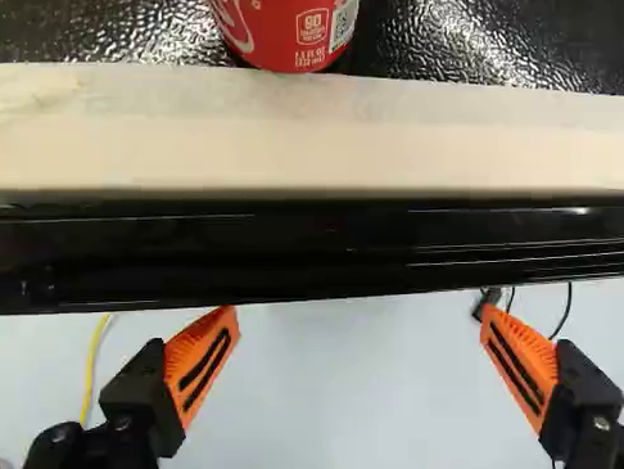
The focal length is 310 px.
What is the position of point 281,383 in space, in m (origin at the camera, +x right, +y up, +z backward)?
(-0.082, -0.416, -0.864)

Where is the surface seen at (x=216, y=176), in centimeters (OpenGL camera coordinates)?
(-3.8, 2.3, -13.2)

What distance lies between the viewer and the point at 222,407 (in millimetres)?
844

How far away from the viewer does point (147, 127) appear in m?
0.14

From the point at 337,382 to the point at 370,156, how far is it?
34.23 inches

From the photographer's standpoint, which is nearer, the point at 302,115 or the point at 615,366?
the point at 302,115

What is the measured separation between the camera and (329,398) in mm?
862

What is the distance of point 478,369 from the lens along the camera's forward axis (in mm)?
888

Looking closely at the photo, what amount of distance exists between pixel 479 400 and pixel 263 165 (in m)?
1.06

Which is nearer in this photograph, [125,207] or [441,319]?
[125,207]

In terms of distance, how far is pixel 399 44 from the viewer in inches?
6.11

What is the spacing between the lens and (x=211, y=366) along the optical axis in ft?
0.51

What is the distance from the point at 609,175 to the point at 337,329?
827mm

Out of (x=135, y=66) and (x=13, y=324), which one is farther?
(x=13, y=324)

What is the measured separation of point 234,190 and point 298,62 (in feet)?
0.21

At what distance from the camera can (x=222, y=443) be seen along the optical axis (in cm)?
83.4

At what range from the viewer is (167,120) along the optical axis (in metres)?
0.14

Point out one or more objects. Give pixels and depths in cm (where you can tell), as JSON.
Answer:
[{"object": "cable", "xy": [90, 368]}, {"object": "strip", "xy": [512, 136], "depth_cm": 13.7}]
